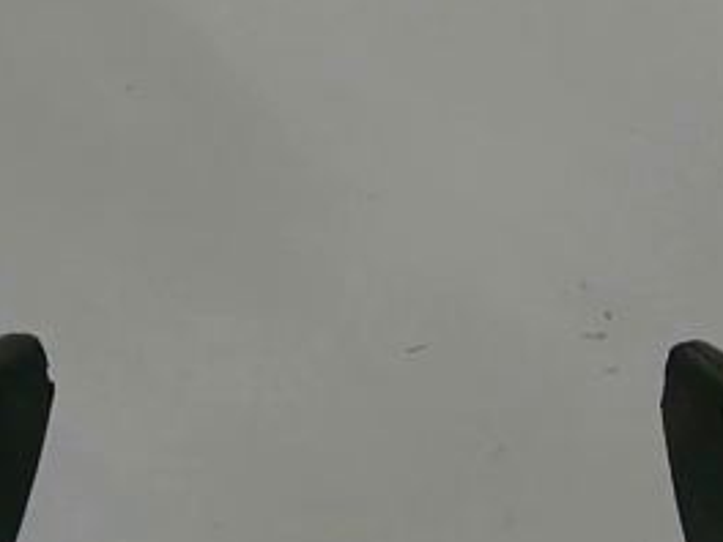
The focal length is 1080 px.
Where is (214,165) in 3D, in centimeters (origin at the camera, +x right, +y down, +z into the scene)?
(-4.8, -3.5, 35.6)

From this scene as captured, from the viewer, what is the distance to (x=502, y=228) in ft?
1.328

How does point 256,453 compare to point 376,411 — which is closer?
point 256,453

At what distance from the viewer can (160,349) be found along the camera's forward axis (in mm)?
331

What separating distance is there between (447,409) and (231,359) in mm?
80

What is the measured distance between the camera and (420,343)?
37.4 cm

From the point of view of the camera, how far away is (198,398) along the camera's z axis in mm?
332

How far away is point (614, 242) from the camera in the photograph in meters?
0.429

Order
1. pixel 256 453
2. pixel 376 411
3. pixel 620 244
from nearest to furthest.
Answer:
pixel 256 453, pixel 376 411, pixel 620 244

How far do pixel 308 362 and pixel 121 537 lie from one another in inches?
3.17

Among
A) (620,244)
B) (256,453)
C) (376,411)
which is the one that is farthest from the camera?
(620,244)

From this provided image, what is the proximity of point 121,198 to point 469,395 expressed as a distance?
137mm

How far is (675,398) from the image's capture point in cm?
14.3

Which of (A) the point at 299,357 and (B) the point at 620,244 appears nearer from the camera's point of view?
(A) the point at 299,357

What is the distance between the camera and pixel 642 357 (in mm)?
420

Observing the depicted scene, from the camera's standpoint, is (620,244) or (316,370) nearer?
(316,370)

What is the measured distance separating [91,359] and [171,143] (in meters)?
0.076

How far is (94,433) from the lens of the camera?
12.41 inches

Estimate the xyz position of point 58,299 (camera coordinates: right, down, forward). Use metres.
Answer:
(-0.089, 0.008, 0.321)

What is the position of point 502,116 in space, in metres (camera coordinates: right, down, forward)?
(0.056, -0.061, 0.420)

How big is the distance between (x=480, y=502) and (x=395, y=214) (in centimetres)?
10.4

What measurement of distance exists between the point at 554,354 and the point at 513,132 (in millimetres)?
89

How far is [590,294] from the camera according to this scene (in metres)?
0.415
